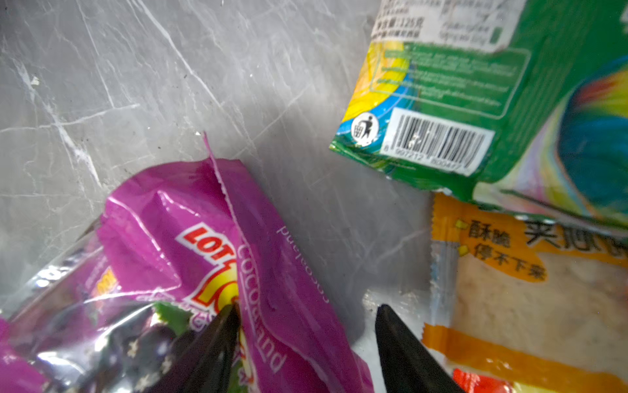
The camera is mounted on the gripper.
Q1. What's the depth of the purple grape packet at (x=204, y=254) in this frame?
A1. About 0.085 meters.

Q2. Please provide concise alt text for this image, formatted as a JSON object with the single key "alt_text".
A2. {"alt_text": "Purple, green and orange snack packets on a grey marbled surface, with two dark gripper tips at the lower edge."}

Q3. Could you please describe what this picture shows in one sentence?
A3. The picture shows several colourful packaged snacks, including a purple Lotte packet, a green packet with a barcode and an orange packet with a clear window, lying on a grey marbled surface near two dark gripper tips.

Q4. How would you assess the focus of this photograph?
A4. The photograph is somewhat soft, although the larger printed text remains legible.

Q5. In the left-right direction, how far is the purple grape packet at (x=204, y=254) from the fingers?
A5. Left: 0.038 meters.

